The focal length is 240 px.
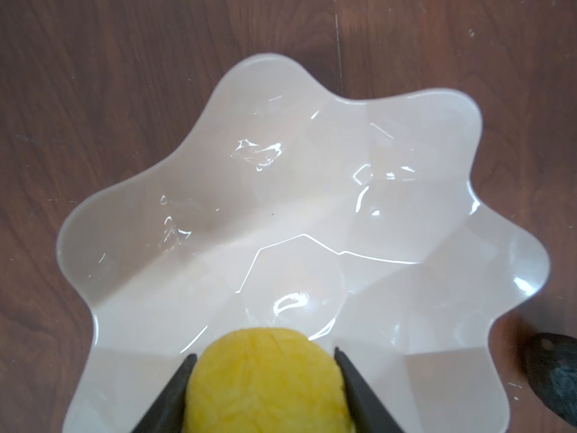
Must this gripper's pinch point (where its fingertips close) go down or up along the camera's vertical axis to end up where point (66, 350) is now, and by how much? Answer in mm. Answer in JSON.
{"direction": "down", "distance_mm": 34}

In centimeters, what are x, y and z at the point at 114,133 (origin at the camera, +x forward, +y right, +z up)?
(14.1, -10.7, 4.8)

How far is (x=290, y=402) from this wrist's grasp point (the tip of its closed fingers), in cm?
3.7

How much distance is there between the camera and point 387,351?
169 mm

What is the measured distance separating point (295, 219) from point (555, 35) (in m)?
0.24

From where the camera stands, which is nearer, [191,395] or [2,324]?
[191,395]

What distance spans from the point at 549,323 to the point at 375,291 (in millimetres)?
215

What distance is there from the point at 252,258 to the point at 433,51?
0.18 meters

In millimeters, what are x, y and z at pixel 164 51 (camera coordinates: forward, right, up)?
(141, -74, 92)

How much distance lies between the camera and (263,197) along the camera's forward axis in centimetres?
15.8

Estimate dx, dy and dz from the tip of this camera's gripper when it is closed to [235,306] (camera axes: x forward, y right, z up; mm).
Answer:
(73, -28, -6)

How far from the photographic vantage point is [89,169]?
141 millimetres

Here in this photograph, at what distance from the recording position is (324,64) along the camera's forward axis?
6.33 inches

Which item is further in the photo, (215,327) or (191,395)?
(215,327)

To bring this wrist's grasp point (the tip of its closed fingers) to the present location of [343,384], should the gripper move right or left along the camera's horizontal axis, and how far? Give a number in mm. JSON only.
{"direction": "right", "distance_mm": 24}

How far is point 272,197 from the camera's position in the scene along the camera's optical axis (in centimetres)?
16.0

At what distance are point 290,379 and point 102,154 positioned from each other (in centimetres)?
15.8

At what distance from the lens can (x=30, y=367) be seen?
0.486 ft

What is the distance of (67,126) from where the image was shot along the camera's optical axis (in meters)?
0.14

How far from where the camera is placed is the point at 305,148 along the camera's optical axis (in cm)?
15.5

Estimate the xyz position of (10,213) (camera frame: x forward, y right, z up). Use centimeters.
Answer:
(13.4, -17.0, 0.2)

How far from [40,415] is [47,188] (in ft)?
0.50

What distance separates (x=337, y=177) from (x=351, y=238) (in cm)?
4.2

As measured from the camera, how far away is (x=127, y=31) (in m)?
0.14
